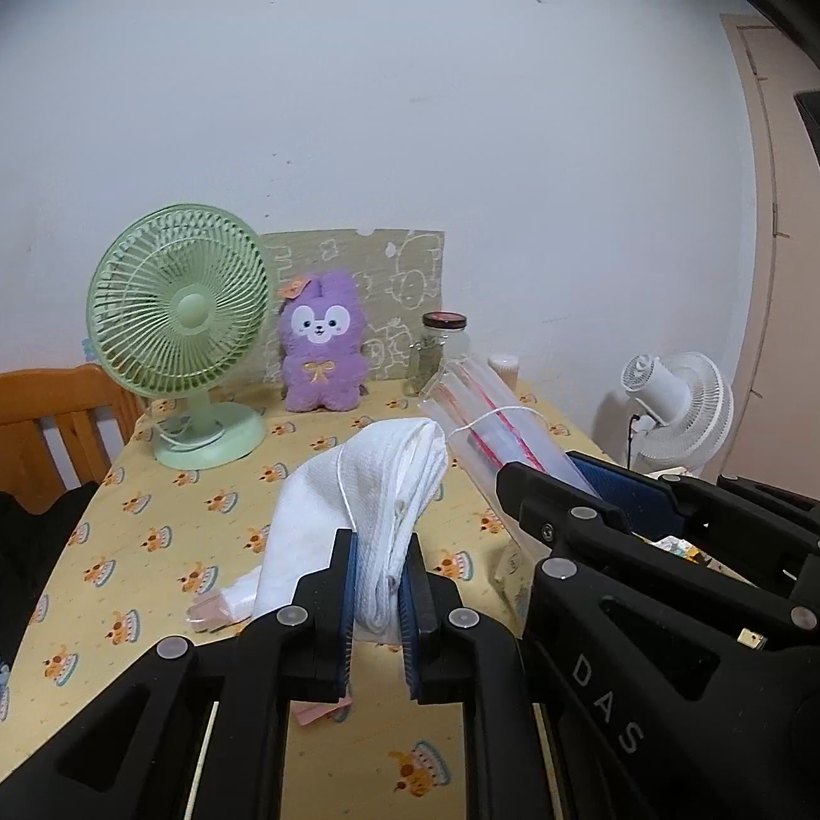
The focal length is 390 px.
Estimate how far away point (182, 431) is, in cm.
50.0
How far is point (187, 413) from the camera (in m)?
0.525
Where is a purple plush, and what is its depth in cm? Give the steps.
Pixel: (323, 368)
Endpoints: (282, 343), (360, 340)
Apparent span = sqrt((360 - 282)^2 + (343 - 340)^2) = 78 px
Real span: about 12.3 cm
Depth = focal length * real span / apparent span = 390 * 12.3 / 78 = 61.5 cm
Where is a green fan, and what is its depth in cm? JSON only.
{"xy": [180, 291], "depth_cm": 33.0}
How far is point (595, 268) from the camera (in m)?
0.665
